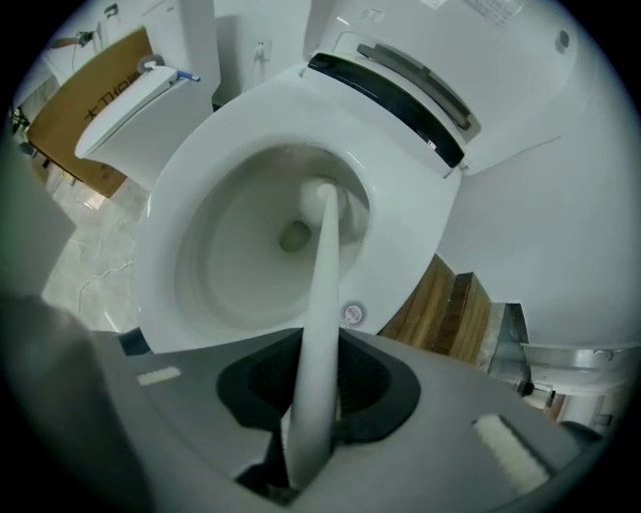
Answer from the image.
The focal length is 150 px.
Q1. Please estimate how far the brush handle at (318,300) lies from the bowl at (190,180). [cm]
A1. 19.5

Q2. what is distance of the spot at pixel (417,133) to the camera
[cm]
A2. 16.4

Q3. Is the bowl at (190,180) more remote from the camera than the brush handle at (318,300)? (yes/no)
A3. yes

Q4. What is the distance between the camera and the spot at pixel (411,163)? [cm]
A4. 19.0

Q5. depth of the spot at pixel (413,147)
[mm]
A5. 179

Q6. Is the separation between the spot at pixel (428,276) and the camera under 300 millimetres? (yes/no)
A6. no

